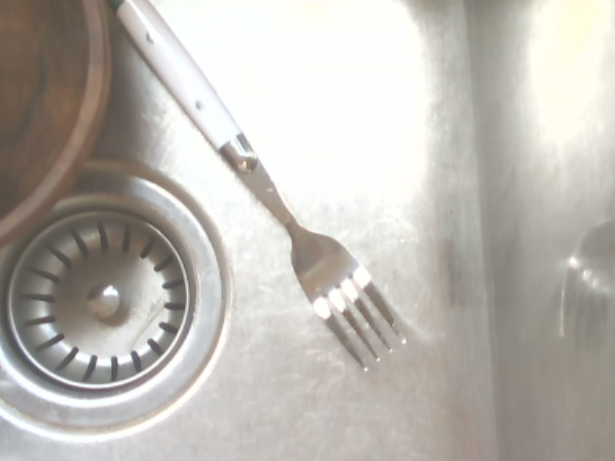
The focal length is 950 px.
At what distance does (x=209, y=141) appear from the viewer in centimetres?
41.3

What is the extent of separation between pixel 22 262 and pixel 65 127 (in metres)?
0.07

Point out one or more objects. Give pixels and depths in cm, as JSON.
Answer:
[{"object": "ribbed drain strainer", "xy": [99, 301], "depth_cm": 42.3}, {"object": "fork", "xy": [261, 176], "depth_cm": 41.1}]

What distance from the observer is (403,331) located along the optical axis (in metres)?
0.40

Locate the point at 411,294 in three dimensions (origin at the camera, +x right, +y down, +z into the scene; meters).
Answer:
(0.044, 0.027, 0.403)

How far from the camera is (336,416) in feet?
1.31

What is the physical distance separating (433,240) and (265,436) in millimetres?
110

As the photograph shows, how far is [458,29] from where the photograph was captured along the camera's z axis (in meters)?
0.41

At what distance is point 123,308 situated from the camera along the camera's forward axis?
1.379ft

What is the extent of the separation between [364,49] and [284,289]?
0.11 m

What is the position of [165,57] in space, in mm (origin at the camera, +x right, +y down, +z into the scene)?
(-61, -74, 414)

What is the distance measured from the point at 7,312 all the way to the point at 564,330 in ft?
0.80

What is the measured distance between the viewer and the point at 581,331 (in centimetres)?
28.4

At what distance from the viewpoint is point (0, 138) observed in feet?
1.34

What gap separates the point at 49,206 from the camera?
1.193 ft
